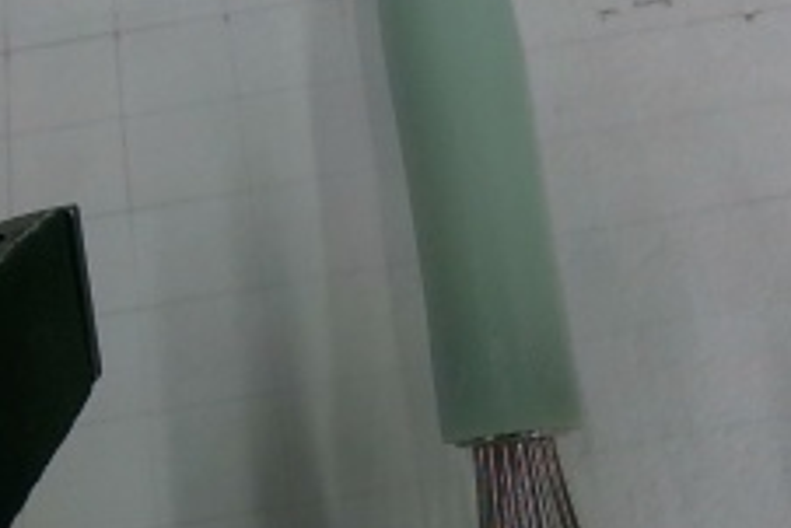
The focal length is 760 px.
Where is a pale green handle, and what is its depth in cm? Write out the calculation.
Position in the image: (449, 36)
Edge pixels: (400, 132), (531, 112)
Span in pixels = sqrt((531 - 400)^2 + (132 - 112)^2) = 133 px
Real span: about 2.3 cm
Distance = focal length * real span / span in pixels = 760 * 2.3 / 133 = 13.1 cm
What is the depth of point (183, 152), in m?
0.152
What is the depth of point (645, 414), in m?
0.135
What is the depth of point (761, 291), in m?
0.140
